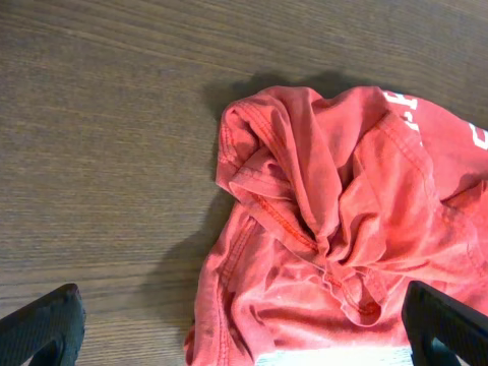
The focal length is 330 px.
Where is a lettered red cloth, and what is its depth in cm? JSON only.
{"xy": [390, 197], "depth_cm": 24.2}
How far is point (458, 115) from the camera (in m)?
0.33
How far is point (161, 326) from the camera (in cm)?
22.2
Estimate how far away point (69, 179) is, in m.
0.20
